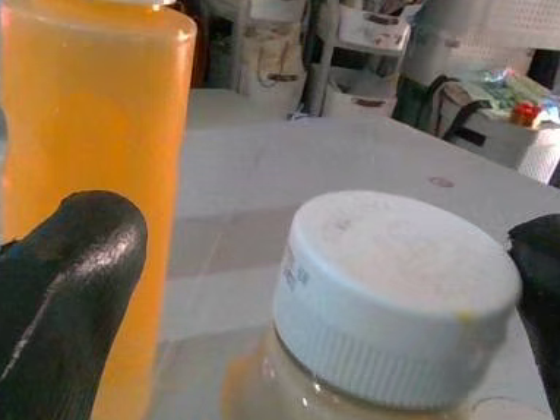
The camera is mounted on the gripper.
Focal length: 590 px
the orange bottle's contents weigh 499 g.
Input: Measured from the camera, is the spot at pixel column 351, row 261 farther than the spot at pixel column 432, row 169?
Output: no
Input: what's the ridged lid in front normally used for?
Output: it's used to close the container and keep what's inside from spilling.
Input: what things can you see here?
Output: an orange bottle, a white-lidded container, a table, shelves with bins, black gripper fingers
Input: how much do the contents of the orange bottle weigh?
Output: they weigh 499 g.
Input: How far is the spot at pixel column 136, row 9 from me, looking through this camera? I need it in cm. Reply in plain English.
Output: The spot at pixel column 136, row 9 appears at a camera distance of 16.0 cm.
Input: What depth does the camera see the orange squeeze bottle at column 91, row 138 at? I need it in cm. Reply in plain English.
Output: The camera sees the orange squeeze bottle at column 91, row 138 at a depth of 16.1 cm.
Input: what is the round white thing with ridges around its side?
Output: it's a screw-on cap on a container.
